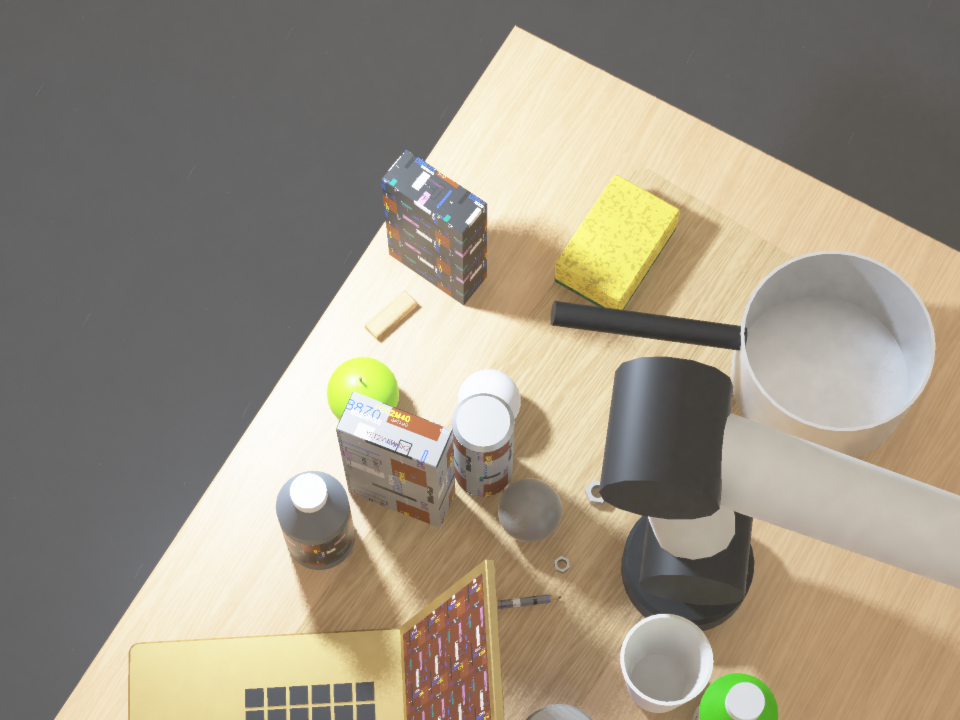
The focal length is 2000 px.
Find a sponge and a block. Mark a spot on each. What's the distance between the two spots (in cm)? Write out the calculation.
Sponge: at (616, 244), depth ≈ 183.8 cm
Block: at (390, 315), depth ≈ 184.5 cm
Difference across the image ≈ 21.8 cm
Depth difference = 184.5 - 183.8 = 0.7 cm
Total distance = √(difference across the image² + depth difference²) = √(21.8² + 0.7²) = 21.8 cm
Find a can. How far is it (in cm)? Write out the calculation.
Location: (483, 444)
Opposite edges: (454, 445), (513, 445)
Apparent span = 513 - 454 = 59 px
True span ≈ 5.0 cm
Distance = focal length · true span / apparent span = 2000 · 5.0 / 59 = 169.5 cm
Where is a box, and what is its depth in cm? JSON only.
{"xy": [435, 227], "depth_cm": 173.9}
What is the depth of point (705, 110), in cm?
271.1
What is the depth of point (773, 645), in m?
1.744
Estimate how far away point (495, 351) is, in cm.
184.4
